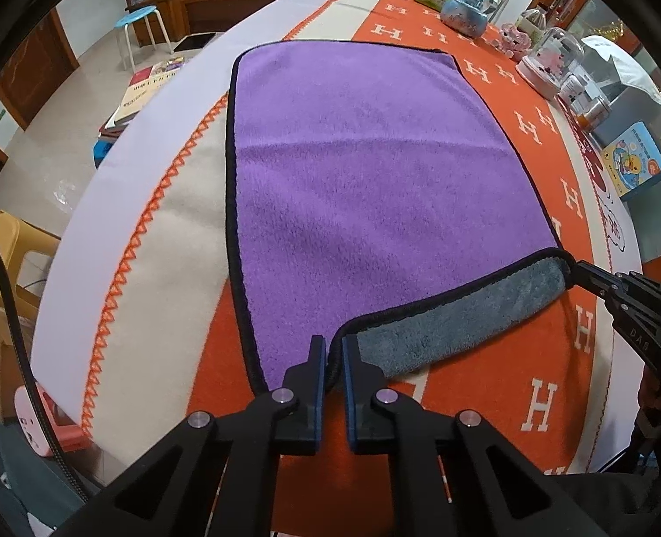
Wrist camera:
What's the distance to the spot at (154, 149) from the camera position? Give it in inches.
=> Estimated at 6.7 in.
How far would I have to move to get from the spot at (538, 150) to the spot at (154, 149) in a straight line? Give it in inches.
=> Straight line: 17.0 in.
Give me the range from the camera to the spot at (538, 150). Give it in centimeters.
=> Roughly 25.2 cm.
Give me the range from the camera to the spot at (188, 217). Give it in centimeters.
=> 15.9 cm.
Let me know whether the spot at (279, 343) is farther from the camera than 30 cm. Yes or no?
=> no
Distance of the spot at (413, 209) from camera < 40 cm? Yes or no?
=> yes
